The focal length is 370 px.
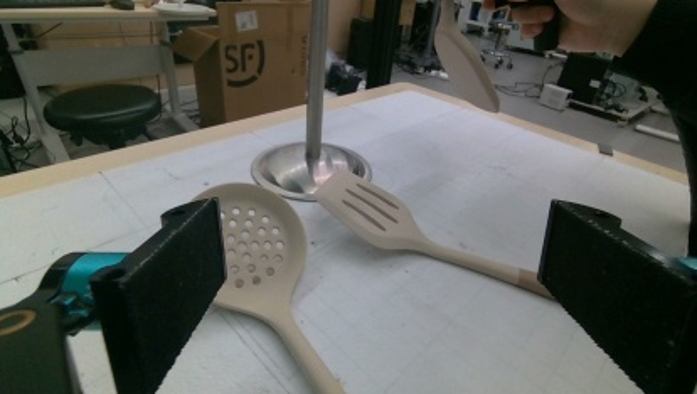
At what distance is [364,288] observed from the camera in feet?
0.99

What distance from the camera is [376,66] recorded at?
5.386 feet

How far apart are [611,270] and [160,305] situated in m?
0.09

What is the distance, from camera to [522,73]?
3675mm

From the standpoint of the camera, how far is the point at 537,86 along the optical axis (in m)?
3.34

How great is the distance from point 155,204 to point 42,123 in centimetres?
170.6

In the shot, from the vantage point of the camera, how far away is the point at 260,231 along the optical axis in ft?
1.01

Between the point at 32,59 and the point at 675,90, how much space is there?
6.910ft

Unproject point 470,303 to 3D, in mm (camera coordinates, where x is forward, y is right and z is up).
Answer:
(297, 99, -87)

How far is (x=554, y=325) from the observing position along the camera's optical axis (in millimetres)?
286

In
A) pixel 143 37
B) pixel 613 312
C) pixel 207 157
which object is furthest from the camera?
pixel 143 37

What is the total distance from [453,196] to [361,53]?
10.086 feet

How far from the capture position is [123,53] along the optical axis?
5.744 feet

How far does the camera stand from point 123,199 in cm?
37.1

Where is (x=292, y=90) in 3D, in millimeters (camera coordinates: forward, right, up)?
(1985, -307, 582)

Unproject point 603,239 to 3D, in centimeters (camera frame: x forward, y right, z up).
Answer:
(7.3, 5.1, -0.9)

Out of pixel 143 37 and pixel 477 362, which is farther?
pixel 143 37

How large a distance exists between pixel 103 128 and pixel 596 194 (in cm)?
118.8

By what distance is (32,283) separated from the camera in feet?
0.89

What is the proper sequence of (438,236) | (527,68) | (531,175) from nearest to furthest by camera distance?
(438,236) → (531,175) → (527,68)

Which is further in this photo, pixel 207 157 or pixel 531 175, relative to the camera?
pixel 531 175

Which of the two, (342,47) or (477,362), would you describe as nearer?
(477,362)

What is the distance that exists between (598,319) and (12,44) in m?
2.05
